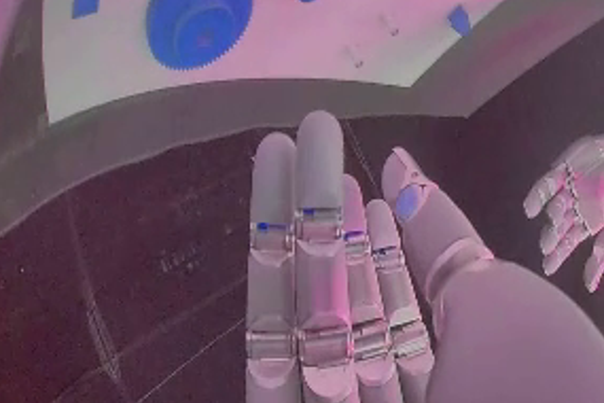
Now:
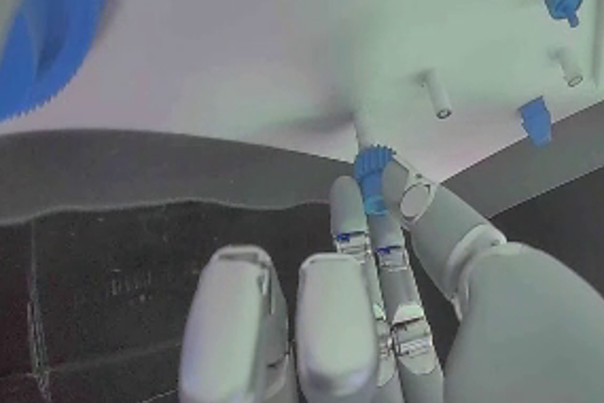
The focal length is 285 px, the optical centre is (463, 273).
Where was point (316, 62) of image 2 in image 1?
[325, 24]
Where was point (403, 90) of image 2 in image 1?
[370, 25]
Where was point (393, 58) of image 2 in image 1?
[361, 11]
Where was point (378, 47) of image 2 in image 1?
[353, 9]
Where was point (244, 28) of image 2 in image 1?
[294, 16]
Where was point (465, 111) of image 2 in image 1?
[409, 28]
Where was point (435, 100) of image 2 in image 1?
[388, 27]
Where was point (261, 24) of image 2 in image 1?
[301, 13]
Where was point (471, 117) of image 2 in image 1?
[415, 30]
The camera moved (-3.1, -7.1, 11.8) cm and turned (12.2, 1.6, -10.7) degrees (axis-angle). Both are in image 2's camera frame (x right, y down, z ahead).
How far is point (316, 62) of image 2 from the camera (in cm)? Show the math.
In image 1: (325, 24)
Lens distortion: too large to triangulate
Estimated depth ≈ 9.0 cm
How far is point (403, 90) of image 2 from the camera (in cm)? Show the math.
In image 1: (370, 25)
Lens distortion: too large to triangulate
Estimated depth ≈ 13.1 cm
